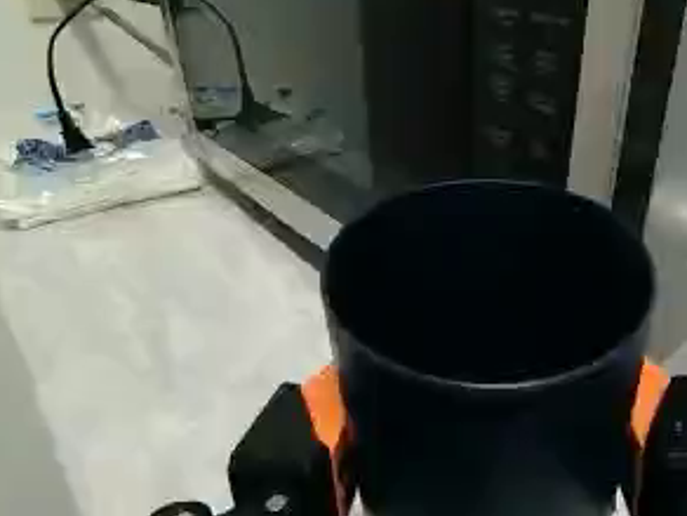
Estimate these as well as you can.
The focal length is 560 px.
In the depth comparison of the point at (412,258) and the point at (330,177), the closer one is the point at (412,258).
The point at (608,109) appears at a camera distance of 0.192m.
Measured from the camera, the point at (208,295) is 0.480m away.
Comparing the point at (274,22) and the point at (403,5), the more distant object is the point at (274,22).
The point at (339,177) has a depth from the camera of 0.399m.
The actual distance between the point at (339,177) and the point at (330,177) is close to 0.014m.
